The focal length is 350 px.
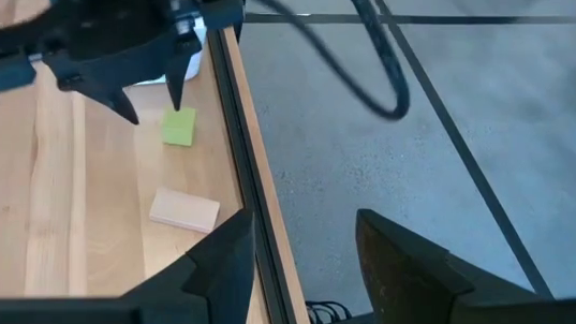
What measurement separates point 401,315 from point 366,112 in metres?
1.529

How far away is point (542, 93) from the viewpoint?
1.910 m

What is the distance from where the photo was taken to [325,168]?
4.445ft

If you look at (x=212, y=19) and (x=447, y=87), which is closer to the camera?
(x=212, y=19)

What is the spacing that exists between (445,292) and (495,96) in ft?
6.741

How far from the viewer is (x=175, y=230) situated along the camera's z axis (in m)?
0.328

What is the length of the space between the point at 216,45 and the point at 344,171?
993 mm

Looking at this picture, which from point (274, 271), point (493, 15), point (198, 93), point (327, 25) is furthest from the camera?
point (493, 15)

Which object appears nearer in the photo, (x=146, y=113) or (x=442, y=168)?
(x=146, y=113)

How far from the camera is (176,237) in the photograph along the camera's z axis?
1.064 feet

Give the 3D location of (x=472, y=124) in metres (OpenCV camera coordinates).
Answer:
(0.866, -0.174, 1.655)

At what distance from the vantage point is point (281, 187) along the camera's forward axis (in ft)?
4.168

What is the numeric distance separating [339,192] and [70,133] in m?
1.067

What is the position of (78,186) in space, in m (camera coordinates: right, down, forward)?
(-0.201, 0.023, 0.324)

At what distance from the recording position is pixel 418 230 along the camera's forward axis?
131.8cm

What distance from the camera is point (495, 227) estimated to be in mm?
1402

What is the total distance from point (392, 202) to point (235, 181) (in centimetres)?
109.3

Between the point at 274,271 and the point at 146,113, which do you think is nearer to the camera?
the point at 274,271

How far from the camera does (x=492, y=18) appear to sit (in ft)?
7.160

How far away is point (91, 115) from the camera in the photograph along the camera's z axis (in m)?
0.363

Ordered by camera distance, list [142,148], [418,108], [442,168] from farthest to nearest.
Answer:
[418,108] > [442,168] > [142,148]

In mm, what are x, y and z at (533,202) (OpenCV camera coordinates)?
(1054, 173, 1507)

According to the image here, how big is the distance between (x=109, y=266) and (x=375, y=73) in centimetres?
160.2
